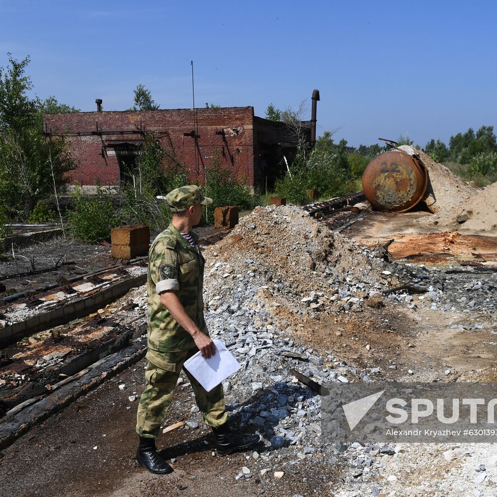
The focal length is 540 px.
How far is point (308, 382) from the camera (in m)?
4.227
